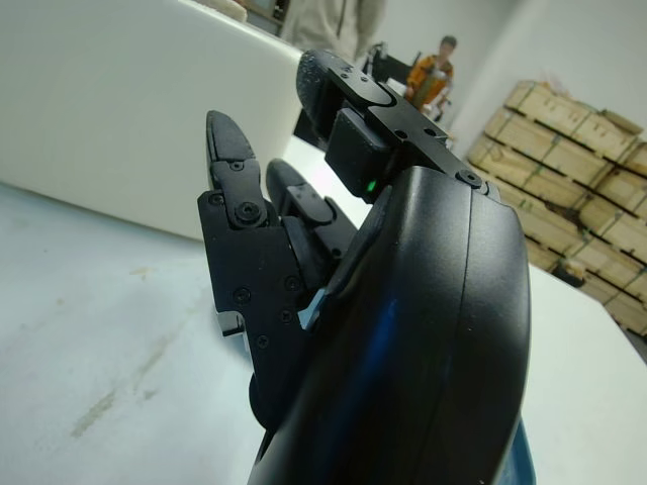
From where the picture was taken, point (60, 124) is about 7.2 in away.
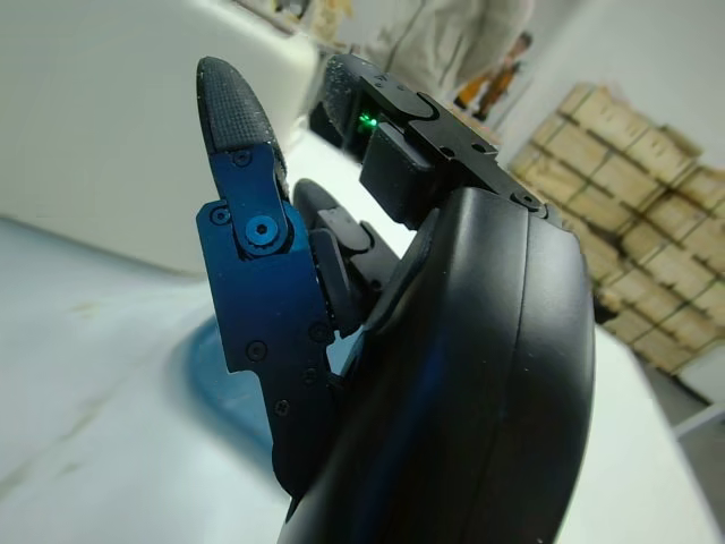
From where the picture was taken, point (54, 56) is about 5.8 in away.
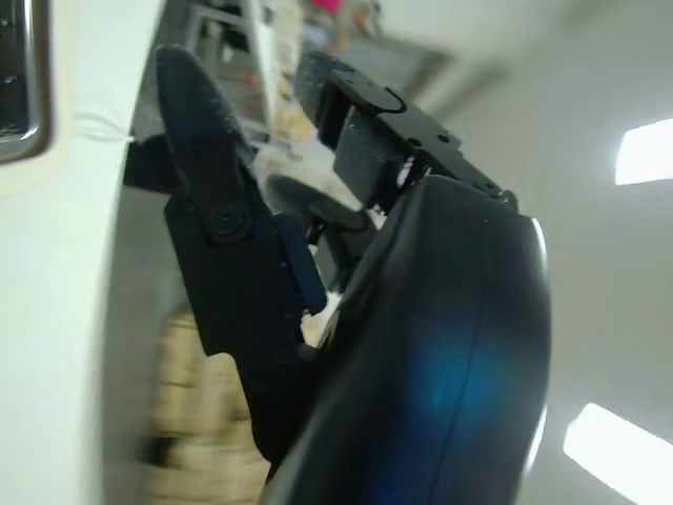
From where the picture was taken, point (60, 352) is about 16.2 in away.
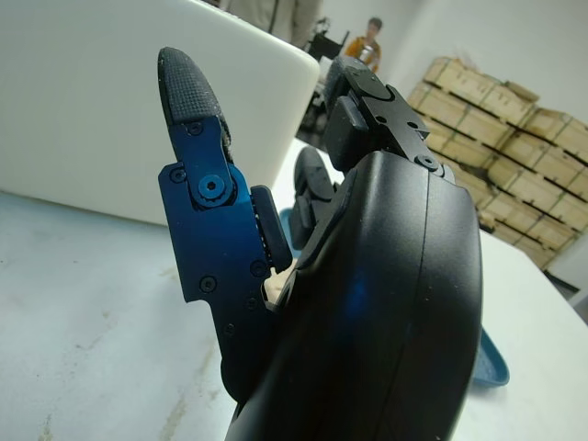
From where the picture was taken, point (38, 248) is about 6.5 in away.
